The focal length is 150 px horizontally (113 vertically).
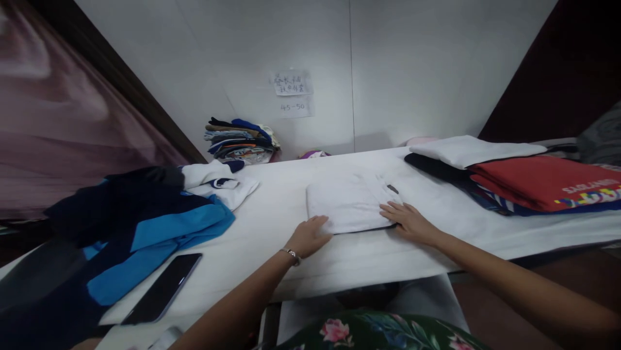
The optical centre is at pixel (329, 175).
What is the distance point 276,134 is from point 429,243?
57.47 inches

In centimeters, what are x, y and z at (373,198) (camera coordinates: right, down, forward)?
(14.3, 10.1, 49.0)

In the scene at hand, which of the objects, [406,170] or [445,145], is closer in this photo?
[445,145]

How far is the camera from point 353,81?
1247mm

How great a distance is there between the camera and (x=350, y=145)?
5.458 ft

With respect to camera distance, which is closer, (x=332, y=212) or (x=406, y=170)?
(x=332, y=212)

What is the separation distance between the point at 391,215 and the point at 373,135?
1.45 meters

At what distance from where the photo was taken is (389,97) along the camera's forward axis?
4.526ft

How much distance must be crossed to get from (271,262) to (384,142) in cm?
178.5

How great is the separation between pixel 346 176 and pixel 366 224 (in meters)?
0.29

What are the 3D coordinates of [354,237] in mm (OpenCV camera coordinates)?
(70, 231, 423)

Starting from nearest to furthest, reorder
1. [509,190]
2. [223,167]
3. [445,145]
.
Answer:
1. [509,190]
2. [445,145]
3. [223,167]

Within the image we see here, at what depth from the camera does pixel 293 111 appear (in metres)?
1.29

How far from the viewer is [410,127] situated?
162.1cm

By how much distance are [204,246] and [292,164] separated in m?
0.63

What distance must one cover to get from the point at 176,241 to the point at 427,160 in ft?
3.52

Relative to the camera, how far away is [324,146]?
1544mm

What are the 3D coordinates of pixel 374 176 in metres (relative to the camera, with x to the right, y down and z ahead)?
(0.189, 0.006, 0.626)

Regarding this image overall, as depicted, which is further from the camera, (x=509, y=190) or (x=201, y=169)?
(x=201, y=169)

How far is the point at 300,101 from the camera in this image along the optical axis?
1.28m

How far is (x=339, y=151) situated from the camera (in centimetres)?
163.2

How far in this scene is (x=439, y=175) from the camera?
66.7 centimetres

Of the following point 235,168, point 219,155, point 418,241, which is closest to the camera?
point 418,241
